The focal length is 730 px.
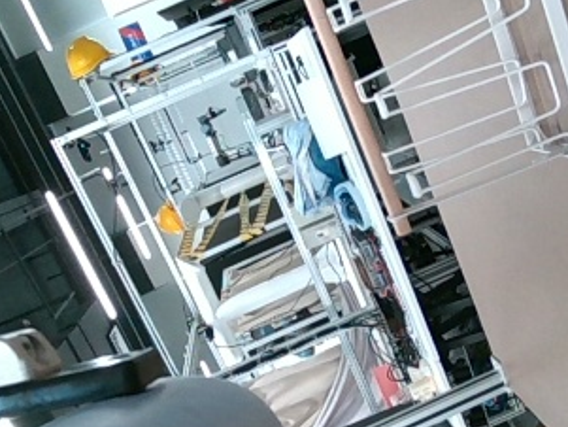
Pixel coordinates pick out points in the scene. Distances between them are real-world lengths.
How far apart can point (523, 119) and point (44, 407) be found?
26.18 inches

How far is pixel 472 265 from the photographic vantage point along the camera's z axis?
1.369 metres

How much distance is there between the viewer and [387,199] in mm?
672

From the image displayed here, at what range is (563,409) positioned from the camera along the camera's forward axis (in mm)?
1113

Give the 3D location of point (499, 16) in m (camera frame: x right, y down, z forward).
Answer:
(0.212, -0.192, 0.725)

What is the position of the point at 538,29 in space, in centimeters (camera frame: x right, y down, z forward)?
(22.7, -16.3, 65.4)

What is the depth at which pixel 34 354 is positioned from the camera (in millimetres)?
222

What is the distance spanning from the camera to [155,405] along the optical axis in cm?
15.8

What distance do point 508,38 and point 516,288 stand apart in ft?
1.659

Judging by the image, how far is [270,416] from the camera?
0.595 feet

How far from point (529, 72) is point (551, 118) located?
5.1 cm

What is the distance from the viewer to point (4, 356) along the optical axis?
0.711 feet

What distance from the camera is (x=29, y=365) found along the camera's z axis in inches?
8.48

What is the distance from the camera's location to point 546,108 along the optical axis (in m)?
0.706

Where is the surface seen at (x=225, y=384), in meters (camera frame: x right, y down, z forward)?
(-0.015, 0.043, 0.183)
